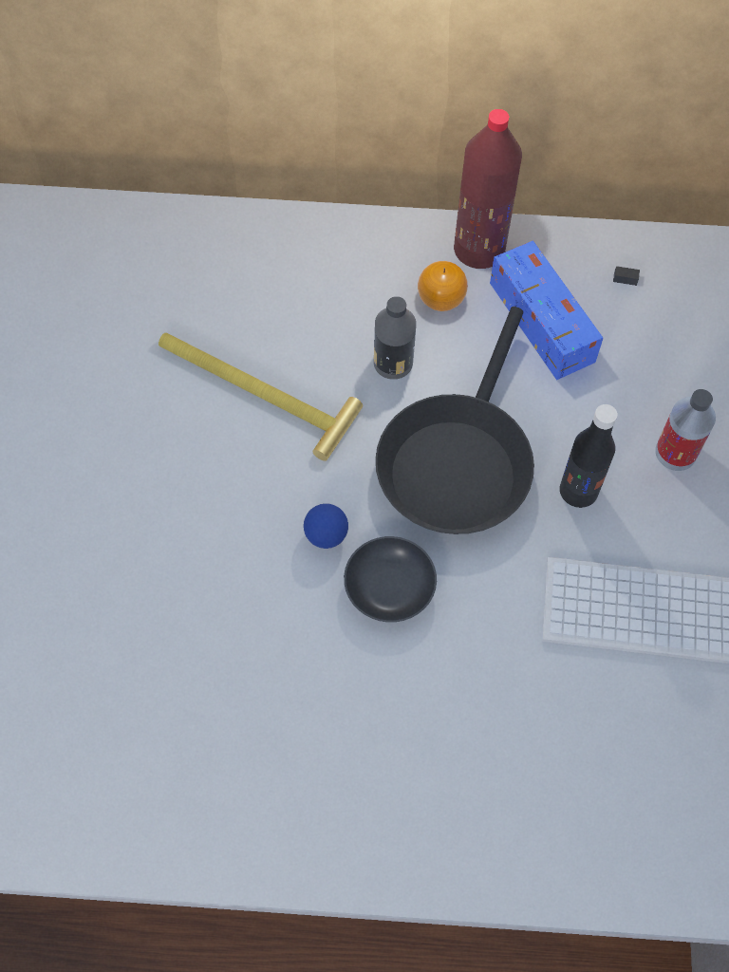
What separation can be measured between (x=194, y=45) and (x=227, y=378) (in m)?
0.559

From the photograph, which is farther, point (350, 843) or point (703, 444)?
point (703, 444)

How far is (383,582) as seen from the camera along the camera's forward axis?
185.3 cm

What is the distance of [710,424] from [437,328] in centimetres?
47.5

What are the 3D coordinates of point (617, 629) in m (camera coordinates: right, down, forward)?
(0.363, 0.207, 1.809)

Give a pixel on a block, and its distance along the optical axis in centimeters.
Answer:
[626,275], 209.4 centimeters

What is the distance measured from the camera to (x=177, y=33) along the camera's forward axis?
80.43 inches

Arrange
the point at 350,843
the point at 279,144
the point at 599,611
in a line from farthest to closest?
1. the point at 279,144
2. the point at 599,611
3. the point at 350,843

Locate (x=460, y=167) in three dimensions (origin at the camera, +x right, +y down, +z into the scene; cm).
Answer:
(17.4, -57.6, 228.0)

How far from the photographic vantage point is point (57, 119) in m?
2.238

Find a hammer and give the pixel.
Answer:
[271,395]

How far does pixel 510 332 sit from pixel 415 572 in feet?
1.375

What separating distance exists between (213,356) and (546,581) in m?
0.637

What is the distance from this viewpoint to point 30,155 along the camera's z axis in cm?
232.7

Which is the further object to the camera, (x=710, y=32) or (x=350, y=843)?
(x=710, y=32)

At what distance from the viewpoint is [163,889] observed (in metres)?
1.655

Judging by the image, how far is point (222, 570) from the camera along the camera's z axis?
6.114 ft

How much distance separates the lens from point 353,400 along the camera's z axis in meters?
1.969

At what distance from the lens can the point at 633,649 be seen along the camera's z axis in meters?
1.801
